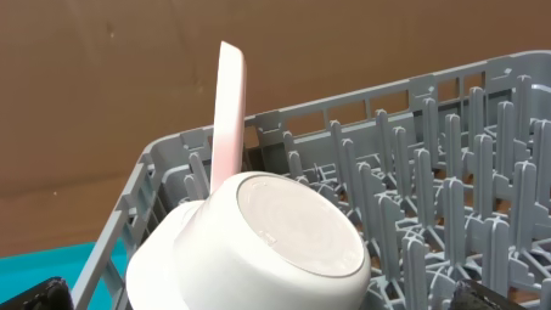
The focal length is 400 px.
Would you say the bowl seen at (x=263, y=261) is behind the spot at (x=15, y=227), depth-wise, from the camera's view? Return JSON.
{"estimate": false}
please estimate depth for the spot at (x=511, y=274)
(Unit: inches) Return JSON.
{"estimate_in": 11.2}
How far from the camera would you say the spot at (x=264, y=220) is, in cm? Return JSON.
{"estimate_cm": 20.8}
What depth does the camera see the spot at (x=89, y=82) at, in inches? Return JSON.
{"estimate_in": 23.2}
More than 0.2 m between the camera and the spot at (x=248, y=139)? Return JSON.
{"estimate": true}
